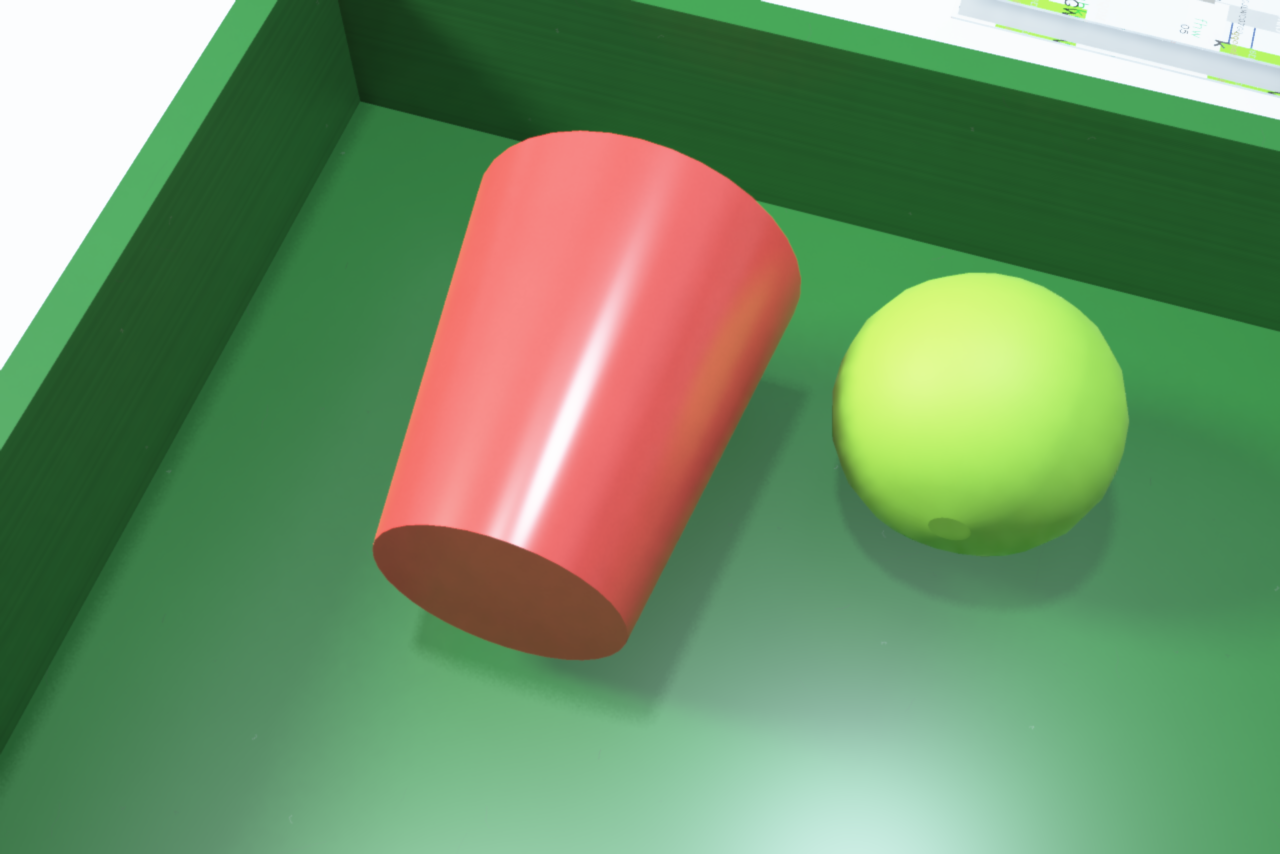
Question: Could you figure out which of the cup @ (581, 389) and the spot at (1211, 228) is farther away? Use a full sentence.
Answer: Of the two, the cup @ (581, 389) and the spot at (1211, 228), the farther is the spot at (1211, 228).

Question: Could you figure out which of the spot at (1159, 362) and the spot at (897, 809) is farther away? Use a full sentence.
Answer: Of the two, the spot at (1159, 362) and the spot at (897, 809), the farther is the spot at (1159, 362).

Question: Could you figure out which of the spot at (437, 181) and the spot at (1053, 123) is farther away? Use a full sentence.
Answer: Of the two, the spot at (437, 181) and the spot at (1053, 123), the farther is the spot at (437, 181).

Question: Could you figure out which of the spot at (517, 55) and the spot at (1088, 353) is farther away? Use a full sentence.
Answer: Of the two, the spot at (517, 55) and the spot at (1088, 353), the farther is the spot at (517, 55).

Question: Compute the norm of the vector from the cup @ (581, 389) to the spot at (517, 55). (in centimeters) Roughly is fine. Use a full sentence.
Answer: The Euclidean distance from the cup @ (581, 389) to the spot at (517, 55) measures 15 cm.

